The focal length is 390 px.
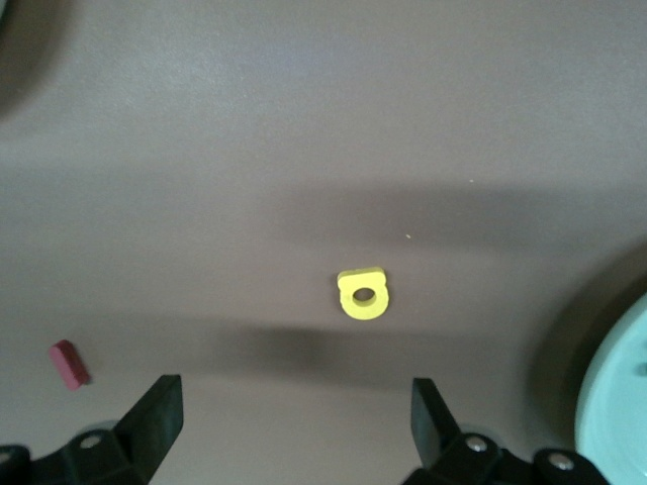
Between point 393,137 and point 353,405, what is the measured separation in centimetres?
14.8

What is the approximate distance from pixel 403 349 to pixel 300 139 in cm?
12.2

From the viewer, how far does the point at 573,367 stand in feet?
0.683

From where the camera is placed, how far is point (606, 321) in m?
0.201

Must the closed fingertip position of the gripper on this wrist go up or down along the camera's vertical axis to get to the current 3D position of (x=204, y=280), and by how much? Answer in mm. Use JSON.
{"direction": "up", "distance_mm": 40}

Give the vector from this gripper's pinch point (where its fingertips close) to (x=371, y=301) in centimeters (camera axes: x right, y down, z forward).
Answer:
(3.4, -3.0, 3.8)

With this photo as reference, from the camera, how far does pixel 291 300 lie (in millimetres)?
208

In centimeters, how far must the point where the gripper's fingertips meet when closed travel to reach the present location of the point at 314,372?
5.6

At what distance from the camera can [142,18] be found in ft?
0.584

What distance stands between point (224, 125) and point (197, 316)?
4.03 inches

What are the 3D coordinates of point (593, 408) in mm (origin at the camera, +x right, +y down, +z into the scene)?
(132, 81, 191)

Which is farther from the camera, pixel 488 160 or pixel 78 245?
pixel 78 245

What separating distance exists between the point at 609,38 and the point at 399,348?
0.174 m

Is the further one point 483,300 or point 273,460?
point 273,460

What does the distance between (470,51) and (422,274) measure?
0.351ft

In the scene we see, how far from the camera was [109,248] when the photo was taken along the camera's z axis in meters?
0.206

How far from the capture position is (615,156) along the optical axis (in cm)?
18.2

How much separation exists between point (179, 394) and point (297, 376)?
3.26 inches

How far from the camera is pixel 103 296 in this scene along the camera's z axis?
0.213m

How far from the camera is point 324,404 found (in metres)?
0.223

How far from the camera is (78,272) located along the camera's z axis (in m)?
0.210

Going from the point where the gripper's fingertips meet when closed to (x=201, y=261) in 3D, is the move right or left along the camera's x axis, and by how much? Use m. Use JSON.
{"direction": "left", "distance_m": 0.054}

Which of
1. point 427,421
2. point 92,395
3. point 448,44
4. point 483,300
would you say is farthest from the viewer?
point 92,395

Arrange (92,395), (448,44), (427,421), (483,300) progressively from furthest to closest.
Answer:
1. (92,395)
2. (483,300)
3. (448,44)
4. (427,421)

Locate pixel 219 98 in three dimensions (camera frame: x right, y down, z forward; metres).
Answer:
(-0.050, -0.069, 0.185)

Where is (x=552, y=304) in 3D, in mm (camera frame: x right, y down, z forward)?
(117, 31, 201)
